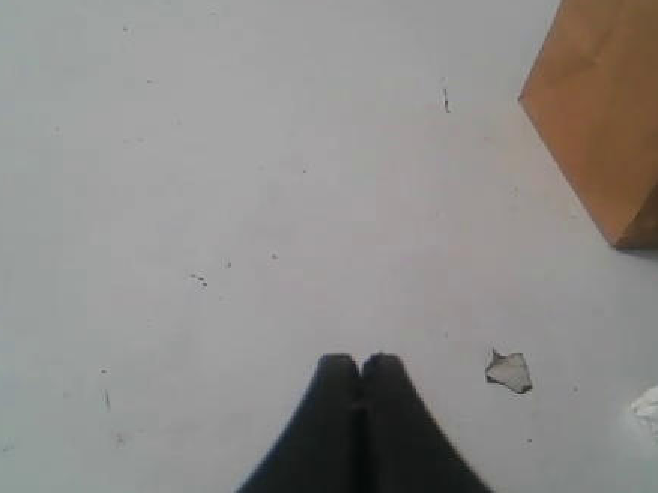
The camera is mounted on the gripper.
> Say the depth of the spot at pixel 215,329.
30.3 centimeters
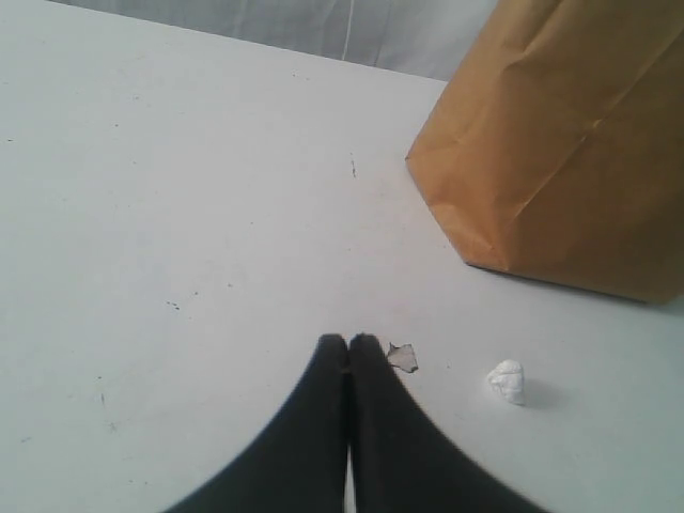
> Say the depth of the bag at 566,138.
35.1 centimeters
